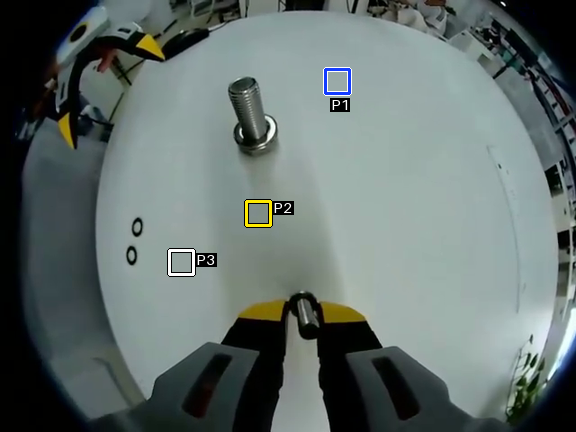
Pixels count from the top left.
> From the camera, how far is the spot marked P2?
Looks like 14.5 centimetres.
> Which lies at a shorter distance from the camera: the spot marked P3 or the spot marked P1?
The spot marked P3, by the look of it.
